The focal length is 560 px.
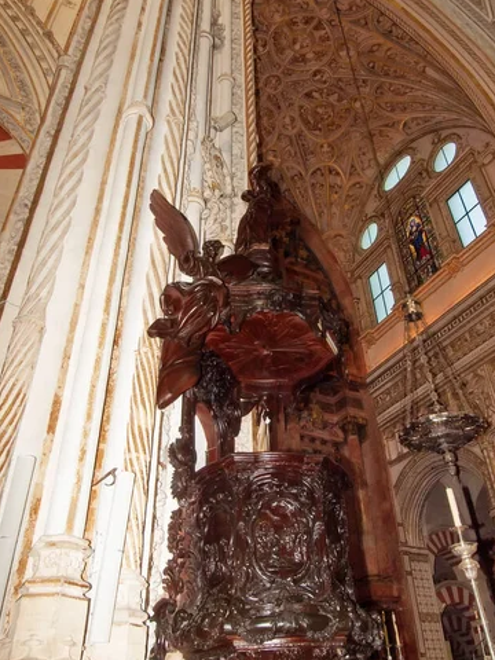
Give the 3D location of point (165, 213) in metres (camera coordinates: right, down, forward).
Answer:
(-0.44, -0.63, 2.99)

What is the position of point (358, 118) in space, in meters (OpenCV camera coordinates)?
(2.43, -4.64, 11.95)

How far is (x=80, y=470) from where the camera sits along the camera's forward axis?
2.22m

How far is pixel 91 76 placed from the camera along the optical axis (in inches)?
157

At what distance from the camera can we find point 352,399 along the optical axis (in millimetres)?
10956

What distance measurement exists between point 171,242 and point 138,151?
783mm

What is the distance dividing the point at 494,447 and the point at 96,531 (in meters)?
7.42

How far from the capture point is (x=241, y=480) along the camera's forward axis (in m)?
2.31

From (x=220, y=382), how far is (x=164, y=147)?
1.53 meters

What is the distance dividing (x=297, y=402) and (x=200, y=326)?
1.48 metres

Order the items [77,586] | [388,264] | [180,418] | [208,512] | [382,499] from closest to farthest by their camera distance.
[77,586] → [208,512] → [180,418] → [382,499] → [388,264]

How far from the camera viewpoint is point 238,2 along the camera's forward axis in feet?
18.8

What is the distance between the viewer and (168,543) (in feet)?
8.19

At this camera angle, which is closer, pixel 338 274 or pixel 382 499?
pixel 382 499

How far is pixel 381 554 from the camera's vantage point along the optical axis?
927cm

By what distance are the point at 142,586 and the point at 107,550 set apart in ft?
0.72

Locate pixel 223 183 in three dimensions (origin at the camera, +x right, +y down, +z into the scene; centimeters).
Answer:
(-18, -112, 421)

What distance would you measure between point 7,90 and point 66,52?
4.02 ft

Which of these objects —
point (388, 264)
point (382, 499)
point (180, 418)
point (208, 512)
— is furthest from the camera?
point (388, 264)

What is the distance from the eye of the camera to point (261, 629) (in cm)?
200

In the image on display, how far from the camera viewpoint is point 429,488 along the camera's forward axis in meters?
9.80

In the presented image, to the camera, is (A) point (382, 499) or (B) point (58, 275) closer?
(B) point (58, 275)
